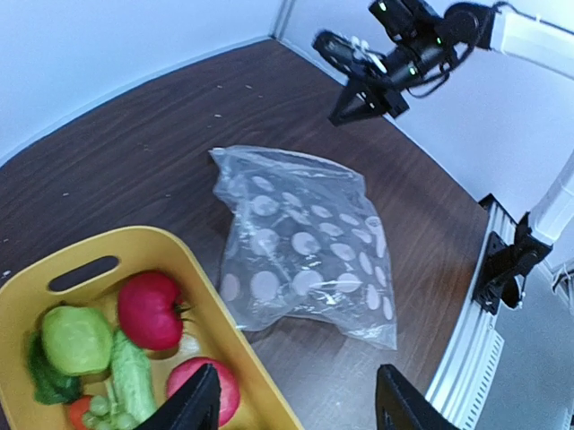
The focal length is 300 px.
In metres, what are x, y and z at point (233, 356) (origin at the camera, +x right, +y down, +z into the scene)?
(-0.057, 0.124, 0.259)

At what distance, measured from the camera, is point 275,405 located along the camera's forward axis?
217 mm

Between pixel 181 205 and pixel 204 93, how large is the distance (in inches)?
9.69

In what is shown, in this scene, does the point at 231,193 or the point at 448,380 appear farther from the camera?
the point at 448,380

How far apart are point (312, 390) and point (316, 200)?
0.236 meters

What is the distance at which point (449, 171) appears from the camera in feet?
2.145

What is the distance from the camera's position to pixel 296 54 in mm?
673

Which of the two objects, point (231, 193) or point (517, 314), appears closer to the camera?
point (231, 193)

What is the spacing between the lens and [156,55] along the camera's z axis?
0.476 metres

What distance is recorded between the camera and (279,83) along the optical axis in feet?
1.922

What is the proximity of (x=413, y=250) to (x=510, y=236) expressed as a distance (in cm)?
35.3

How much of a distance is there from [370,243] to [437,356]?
226 mm

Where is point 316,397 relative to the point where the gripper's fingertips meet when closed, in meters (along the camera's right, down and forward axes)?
(0.025, 0.155, 0.229)

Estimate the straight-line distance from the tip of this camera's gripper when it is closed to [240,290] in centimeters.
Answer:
18.6

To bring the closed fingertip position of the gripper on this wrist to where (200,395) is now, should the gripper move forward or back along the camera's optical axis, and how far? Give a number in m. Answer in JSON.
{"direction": "back", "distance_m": 0.019}

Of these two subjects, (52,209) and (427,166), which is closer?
(52,209)

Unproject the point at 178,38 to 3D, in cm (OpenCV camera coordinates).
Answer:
(-22.9, -36.6, 48.6)

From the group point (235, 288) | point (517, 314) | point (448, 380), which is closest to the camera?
point (235, 288)

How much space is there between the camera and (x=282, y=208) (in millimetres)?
317

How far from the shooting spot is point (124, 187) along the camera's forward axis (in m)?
0.372

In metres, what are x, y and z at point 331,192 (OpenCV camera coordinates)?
(0.052, -0.045, 0.420)

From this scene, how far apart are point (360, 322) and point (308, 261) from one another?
0.307 feet

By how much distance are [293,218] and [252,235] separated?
0.058 m

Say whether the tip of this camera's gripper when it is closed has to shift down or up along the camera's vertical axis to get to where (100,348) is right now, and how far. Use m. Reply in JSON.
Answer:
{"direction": "down", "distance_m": 0.064}

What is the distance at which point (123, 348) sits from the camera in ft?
0.820

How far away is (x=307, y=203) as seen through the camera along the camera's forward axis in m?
0.360

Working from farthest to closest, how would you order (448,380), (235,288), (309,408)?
(448,380)
(309,408)
(235,288)
